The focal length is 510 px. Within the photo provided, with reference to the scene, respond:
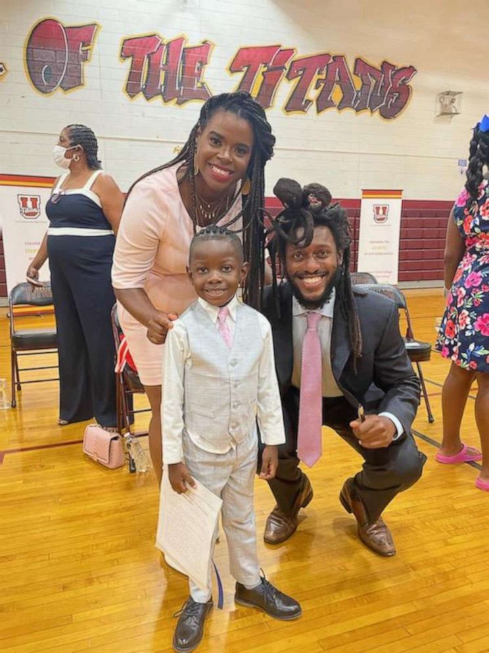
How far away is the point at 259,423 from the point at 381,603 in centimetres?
78

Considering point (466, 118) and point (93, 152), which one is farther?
point (466, 118)

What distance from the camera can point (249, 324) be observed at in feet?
4.80

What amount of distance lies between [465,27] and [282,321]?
878 cm

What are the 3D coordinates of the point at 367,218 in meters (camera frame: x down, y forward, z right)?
(-1.42, 6.68, 1.62)

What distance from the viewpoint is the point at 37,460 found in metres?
2.80

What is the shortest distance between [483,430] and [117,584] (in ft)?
5.93

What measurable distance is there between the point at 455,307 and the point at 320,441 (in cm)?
113

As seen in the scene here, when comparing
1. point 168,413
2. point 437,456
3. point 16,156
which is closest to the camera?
point 168,413

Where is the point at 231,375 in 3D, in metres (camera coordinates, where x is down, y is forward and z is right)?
(0.14, 1.41, -0.04)

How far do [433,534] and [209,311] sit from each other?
1.44m

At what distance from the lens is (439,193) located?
881cm

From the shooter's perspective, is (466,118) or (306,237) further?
(466,118)

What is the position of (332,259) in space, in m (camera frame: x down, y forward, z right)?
(-0.22, 1.68, 0.29)

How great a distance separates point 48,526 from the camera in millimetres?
2176

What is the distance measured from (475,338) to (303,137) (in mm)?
6138

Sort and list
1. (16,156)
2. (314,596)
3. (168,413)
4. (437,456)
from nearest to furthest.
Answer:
(168,413), (314,596), (437,456), (16,156)

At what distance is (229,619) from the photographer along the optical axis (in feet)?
5.36

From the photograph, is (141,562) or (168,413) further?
(141,562)

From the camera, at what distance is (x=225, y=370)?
1.40 meters

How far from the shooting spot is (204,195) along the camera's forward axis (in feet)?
5.47

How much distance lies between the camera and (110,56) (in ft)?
21.6

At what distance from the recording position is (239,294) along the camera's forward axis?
195cm
